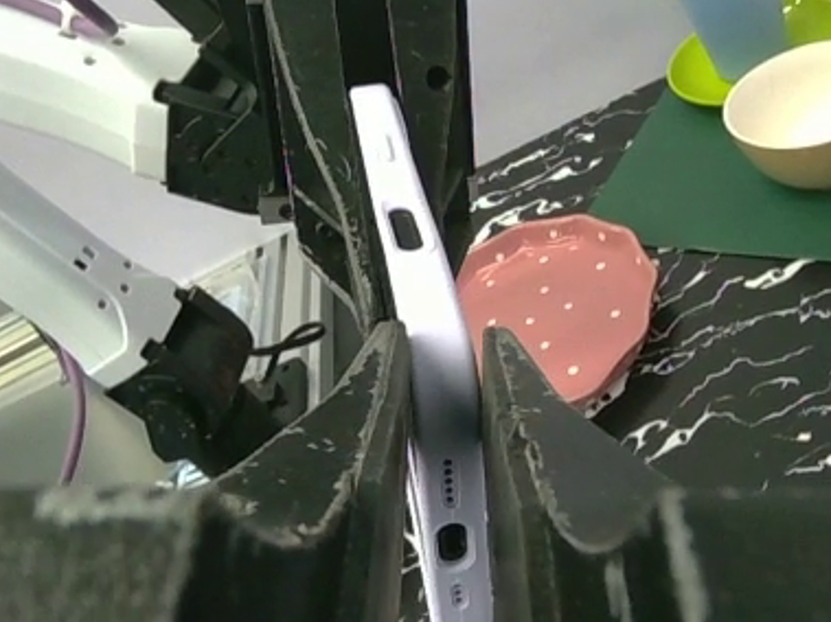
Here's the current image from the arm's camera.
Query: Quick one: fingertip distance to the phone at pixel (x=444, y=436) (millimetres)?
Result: 17
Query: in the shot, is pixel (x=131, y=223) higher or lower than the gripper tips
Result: higher
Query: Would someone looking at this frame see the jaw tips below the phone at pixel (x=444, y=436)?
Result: no
